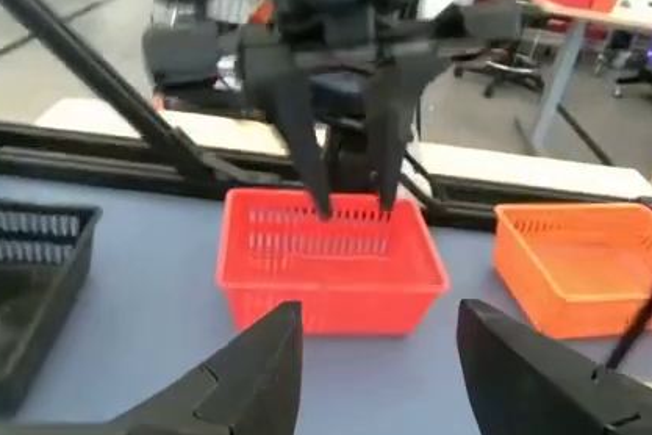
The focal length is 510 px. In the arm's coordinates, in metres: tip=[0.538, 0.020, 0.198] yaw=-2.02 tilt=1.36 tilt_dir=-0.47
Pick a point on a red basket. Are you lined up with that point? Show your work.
Red basket: pixel (329, 262)
Going straight down, the gripper lands: below the image
Error right in the image ≈ 0.003 m
Error up in the image ≈ 0.254 m
Image right, in the arm's axes = (cos(yaw), sin(yaw)) = (cos(-2.02), sin(-2.02)) = (-0.434, -0.901)
Image up, in the arm's axes = (-sin(yaw), cos(yaw)) = (0.901, -0.434)
Move = error right × image right + error up × image up = 0.003 × (-0.434, -0.901) + 0.254 × (0.901, -0.434) = (0.228, -0.113) m
New position = tip + move = (0.538, 0.020) + (0.228, -0.113) = (0.766, -0.093) m
Distance to move = √(0.228² + (-0.113)²) = 0.254 m
Lined up (within 0.02 m)? 0.254 ≥ 0.02, so no
